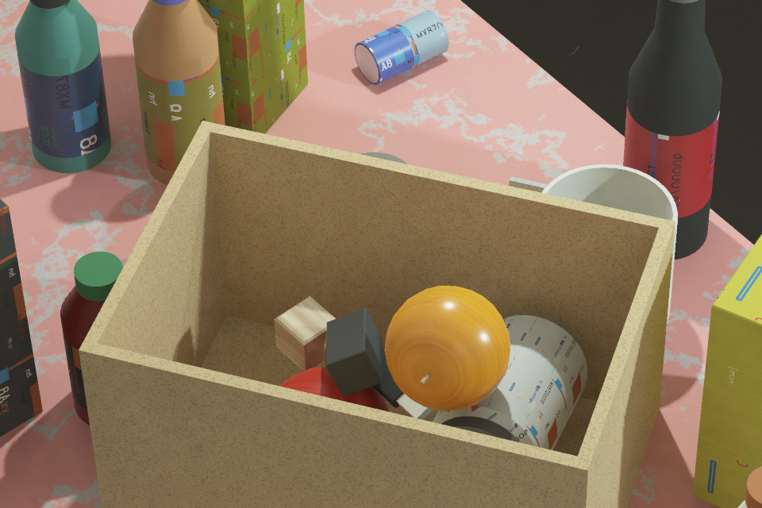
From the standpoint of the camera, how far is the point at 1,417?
1.70 m

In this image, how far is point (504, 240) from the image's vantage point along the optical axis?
164.6cm

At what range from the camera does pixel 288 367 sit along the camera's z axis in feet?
5.73

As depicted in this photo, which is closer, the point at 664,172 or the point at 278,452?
the point at 278,452

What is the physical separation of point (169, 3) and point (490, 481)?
44.1 centimetres

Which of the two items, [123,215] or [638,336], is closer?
[638,336]

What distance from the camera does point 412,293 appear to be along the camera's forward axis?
1.71 m

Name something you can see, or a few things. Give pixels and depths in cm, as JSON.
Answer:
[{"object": "battery", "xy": [402, 47], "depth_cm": 192.5}]

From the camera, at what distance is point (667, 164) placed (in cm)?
174.9

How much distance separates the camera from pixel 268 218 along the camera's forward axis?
5.578ft

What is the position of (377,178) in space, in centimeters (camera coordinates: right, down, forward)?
(-0.2, -4.6, 164.3)

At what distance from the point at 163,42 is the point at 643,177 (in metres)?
0.33

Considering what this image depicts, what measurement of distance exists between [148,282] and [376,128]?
1.137 feet

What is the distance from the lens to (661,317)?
5.357ft

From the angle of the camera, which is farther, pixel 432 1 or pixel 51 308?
pixel 432 1

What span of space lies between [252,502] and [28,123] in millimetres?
407

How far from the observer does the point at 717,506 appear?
1.66m

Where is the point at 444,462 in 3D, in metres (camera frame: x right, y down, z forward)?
(0.036, 0.116, 1.503)
